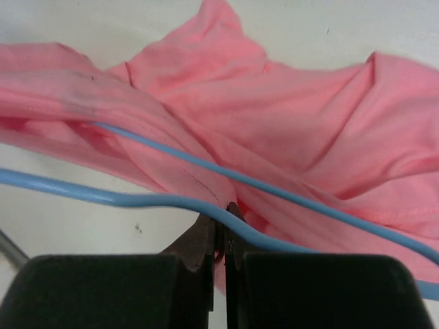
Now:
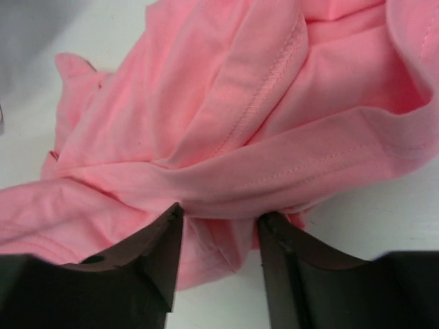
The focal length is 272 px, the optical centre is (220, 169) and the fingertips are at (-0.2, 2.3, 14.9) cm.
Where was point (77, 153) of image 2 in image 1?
[197, 107]
